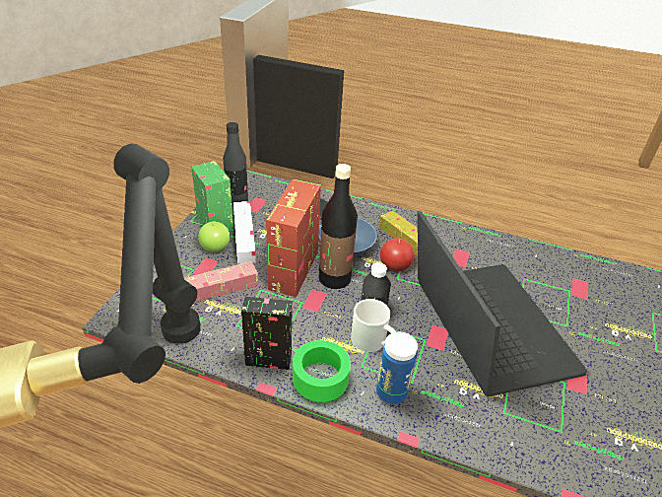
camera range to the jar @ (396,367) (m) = 1.0
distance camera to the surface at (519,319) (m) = 1.2
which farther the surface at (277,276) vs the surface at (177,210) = surface at (177,210)
